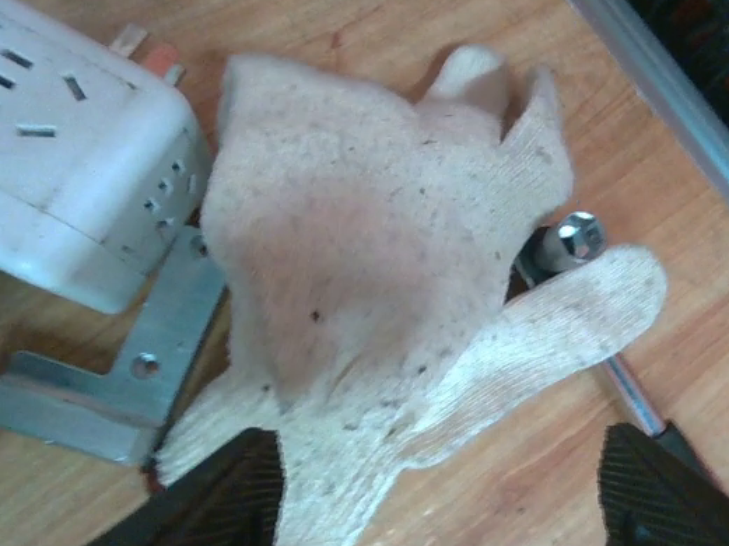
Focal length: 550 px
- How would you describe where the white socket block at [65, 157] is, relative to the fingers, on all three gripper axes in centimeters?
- To land the fingertips on the white socket block at [65, 157], translate the gripper 8.7 cm left, 3.9 cm up and 4.9 cm forward.
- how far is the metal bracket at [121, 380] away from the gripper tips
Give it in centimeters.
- The distance separating the metal bracket at [121, 380] from the fingertips is 11.1 cm.
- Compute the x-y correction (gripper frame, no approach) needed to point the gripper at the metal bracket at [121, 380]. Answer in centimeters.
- Aligning the claw with the metal bracket at [121, 380] in the gripper's own frame takes 9.4 cm left and 2.8 cm down.
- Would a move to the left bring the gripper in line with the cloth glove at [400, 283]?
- Yes.
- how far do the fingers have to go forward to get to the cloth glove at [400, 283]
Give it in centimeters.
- Depth-wise, along the approach, the cloth glove at [400, 283] lies in front of the fingers by 6.5 cm.
